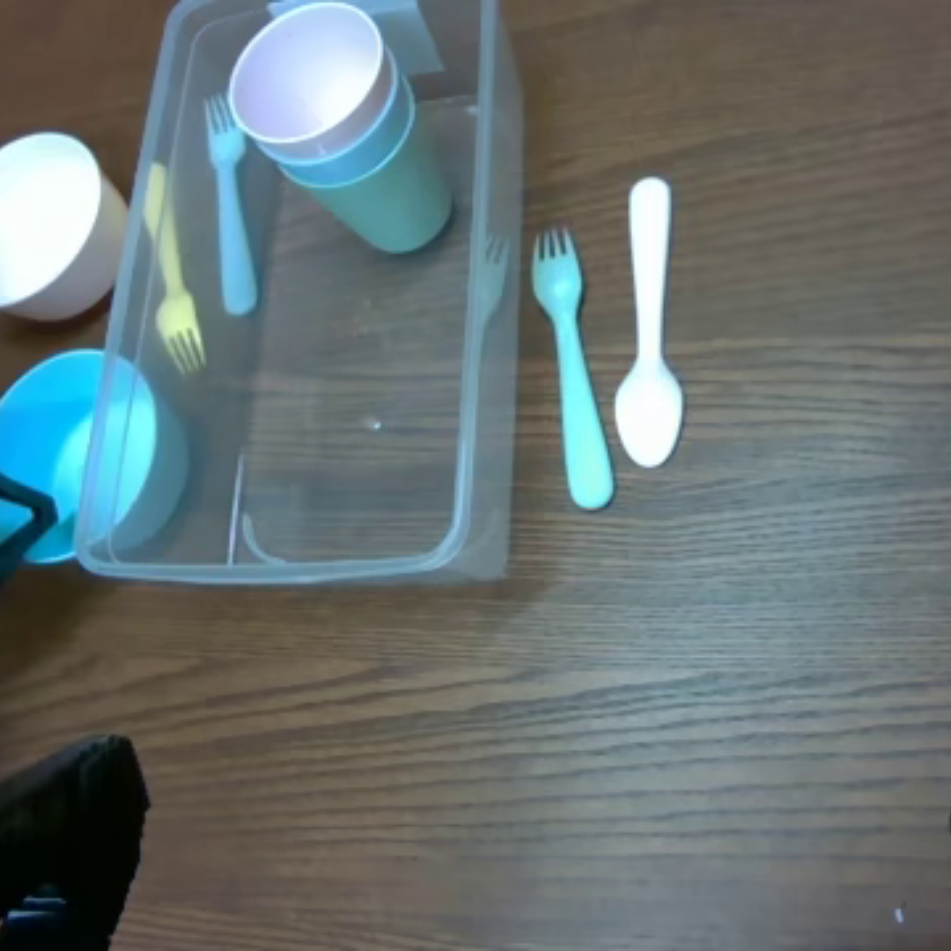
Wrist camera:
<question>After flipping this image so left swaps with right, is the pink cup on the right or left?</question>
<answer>right</answer>
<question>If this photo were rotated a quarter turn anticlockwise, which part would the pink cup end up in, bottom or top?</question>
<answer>bottom</answer>
